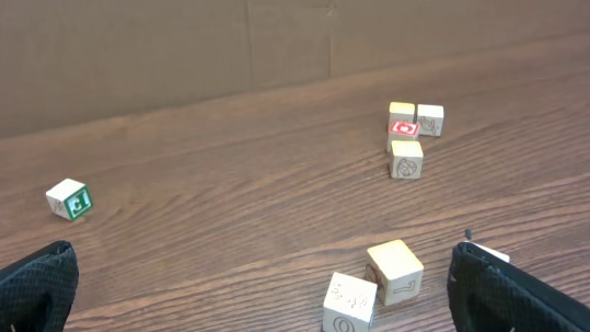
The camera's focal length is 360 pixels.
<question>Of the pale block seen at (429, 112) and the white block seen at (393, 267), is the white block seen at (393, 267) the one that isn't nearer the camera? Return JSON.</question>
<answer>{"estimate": "no"}</answer>
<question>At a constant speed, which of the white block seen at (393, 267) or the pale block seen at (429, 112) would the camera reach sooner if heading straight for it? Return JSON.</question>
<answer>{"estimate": "the white block"}</answer>
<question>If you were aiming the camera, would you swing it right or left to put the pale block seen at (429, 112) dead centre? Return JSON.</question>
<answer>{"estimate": "right"}</answer>
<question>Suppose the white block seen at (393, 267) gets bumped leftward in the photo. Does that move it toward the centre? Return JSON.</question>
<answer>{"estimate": "yes"}</answer>
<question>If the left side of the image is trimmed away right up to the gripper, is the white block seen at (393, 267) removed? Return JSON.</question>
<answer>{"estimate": "no"}</answer>
